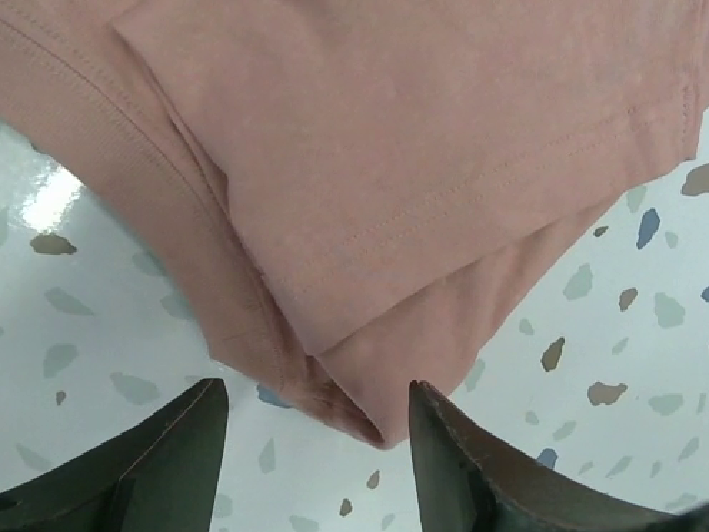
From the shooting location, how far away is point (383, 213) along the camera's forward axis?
17.7 centimetres

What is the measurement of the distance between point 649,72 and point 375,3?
99 mm

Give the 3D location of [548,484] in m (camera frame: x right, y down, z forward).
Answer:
(0.028, 0.032, 0.079)

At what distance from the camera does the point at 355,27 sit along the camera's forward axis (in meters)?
0.173

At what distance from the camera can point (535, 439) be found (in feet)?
0.777

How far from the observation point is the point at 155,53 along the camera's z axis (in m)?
0.161

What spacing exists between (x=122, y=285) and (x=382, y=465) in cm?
12.2

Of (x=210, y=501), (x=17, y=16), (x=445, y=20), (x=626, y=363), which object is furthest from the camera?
(x=626, y=363)

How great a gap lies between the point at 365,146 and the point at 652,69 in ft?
0.347

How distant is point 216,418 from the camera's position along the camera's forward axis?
0.133m

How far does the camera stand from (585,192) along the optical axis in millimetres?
192

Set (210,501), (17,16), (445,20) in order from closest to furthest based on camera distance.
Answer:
(210,501) < (17,16) < (445,20)

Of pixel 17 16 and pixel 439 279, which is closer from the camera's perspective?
pixel 17 16

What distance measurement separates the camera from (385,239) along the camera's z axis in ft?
0.580

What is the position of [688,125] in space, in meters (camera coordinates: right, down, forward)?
(0.115, -0.049, 0.196)

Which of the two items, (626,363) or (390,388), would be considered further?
(626,363)

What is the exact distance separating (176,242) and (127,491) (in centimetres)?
10.7

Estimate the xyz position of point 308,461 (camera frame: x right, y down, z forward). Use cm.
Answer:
(-1.8, 7.6, 21.2)

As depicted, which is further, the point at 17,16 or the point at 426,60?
the point at 426,60

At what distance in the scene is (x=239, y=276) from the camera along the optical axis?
0.183 m

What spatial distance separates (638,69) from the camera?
0.195 meters

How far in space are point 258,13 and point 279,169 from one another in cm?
4.5

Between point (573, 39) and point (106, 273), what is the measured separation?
0.171m
